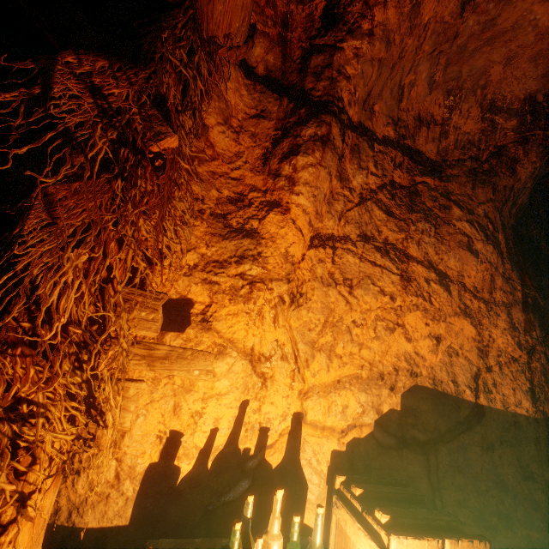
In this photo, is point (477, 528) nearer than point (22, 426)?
No

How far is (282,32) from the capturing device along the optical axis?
6.63 feet

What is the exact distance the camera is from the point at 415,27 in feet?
6.57

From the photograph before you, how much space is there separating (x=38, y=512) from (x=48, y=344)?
1.99ft

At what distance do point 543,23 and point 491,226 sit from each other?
1577 millimetres

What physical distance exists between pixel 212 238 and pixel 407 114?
222 cm

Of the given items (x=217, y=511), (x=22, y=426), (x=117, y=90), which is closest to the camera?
(x=22, y=426)

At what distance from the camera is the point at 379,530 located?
4.82 ft

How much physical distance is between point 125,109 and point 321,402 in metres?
2.37

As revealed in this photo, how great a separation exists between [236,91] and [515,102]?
2621 millimetres

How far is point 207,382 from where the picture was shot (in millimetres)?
1882

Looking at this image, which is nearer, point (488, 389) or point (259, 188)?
point (259, 188)

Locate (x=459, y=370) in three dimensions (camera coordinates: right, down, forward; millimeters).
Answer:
(1684, 871, 2500)

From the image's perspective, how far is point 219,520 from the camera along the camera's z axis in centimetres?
207

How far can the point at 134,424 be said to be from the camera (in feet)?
5.80

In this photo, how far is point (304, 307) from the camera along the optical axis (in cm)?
223

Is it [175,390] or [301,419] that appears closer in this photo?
[175,390]

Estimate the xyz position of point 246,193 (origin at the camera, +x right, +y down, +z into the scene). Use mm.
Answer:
(-209, -609, 2062)

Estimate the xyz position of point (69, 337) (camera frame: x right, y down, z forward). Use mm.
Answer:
(-845, 259, 1129)

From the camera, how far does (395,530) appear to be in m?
1.40

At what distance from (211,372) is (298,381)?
0.89 m

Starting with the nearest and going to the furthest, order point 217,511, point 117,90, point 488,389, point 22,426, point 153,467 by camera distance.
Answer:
point 22,426 → point 117,90 → point 153,467 → point 217,511 → point 488,389

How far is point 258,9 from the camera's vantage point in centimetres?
185
